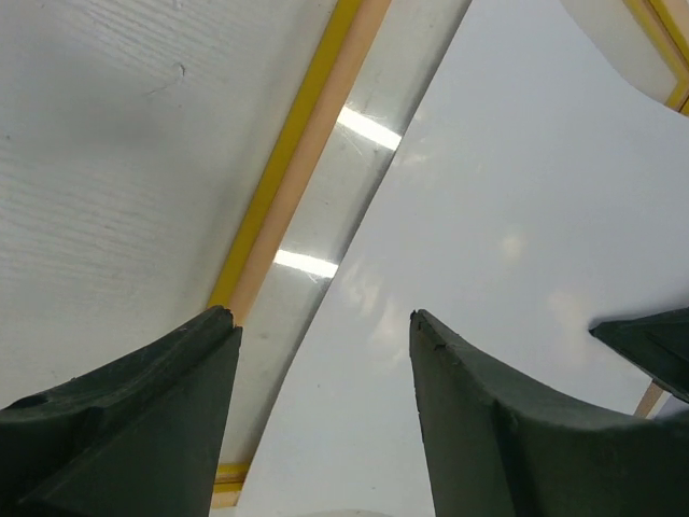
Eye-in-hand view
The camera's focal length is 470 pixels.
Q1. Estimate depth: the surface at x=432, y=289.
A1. Somewhere near 0.35 metres.

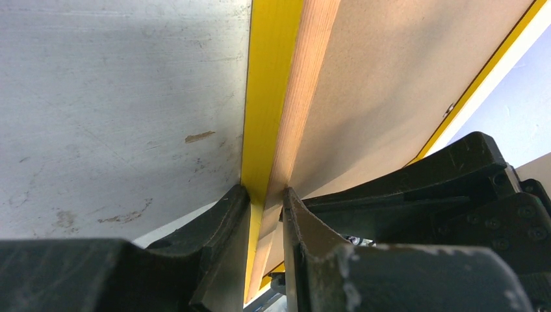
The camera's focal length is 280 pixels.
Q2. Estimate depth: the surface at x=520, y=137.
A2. Somewhere near 0.63 metres.

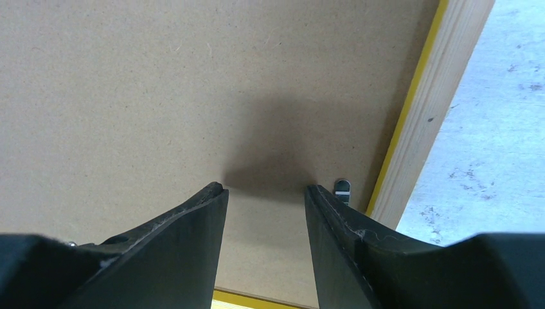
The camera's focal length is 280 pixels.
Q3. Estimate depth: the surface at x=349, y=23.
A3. Somewhere near 0.12 metres.

